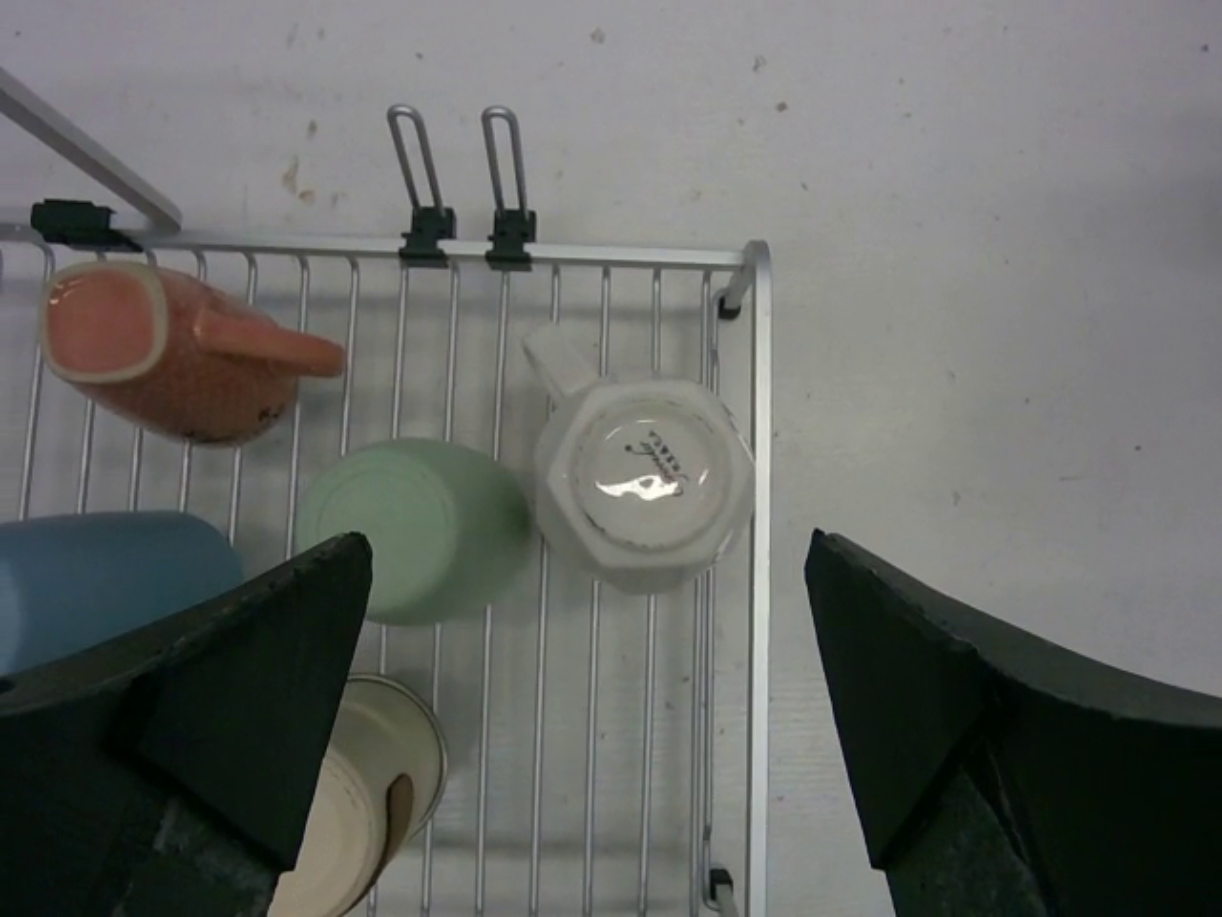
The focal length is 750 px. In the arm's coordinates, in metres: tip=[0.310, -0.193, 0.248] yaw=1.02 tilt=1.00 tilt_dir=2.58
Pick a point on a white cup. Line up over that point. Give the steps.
White cup: pixel (642, 459)
Going straight down, the gripper lands at: (587, 583)
Offset right in the image ≈ 0.018 m
Offset up in the image ≈ 0.038 m
Image right, in the arm's axes = (cos(yaw), sin(yaw)) = (cos(1.02), sin(1.02)) = (0.523, 0.852)
Image up, in the arm's axes = (-sin(yaw), cos(yaw)) = (-0.852, 0.523)
Move = offset right × image right + offset up × image up = 0.018 × (0.523, 0.852) + 0.038 × (-0.852, 0.523) = (-0.023, 0.035) m
Target = tip + move = (0.310, -0.193) + (-0.023, 0.035) = (0.287, -0.158) m
Length of the move = √((-0.023)² + 0.035²) = 0.042 m
Lined up to begin with (within 0.02 m)? 0.042 ≥ 0.02, so no
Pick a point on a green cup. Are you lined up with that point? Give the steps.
Green cup: pixel (443, 514)
Going straight down, the gripper lands at: (587, 583)
Offset right in the image ≈ -0.044 m
Offset up in the image ≈ 0.021 m
Image right, in the arm's axes = (cos(yaw), sin(yaw)) = (cos(1.02), sin(1.02)) = (0.523, 0.852)
Image up, in the arm's axes = (-sin(yaw), cos(yaw)) = (-0.852, 0.523)
Move = offset right × image right + offset up × image up = -0.044 × (0.523, 0.852) + 0.021 × (-0.852, 0.523) = (-0.041, -0.027) m
Target = tip + move = (0.310, -0.193) + (-0.041, -0.027) = (0.269, -0.220) m
Length of the move = √((-0.041)² + (-0.027)²) = 0.049 m
Lined up (within 0.02 m)? 0.049 ≥ 0.02, so no
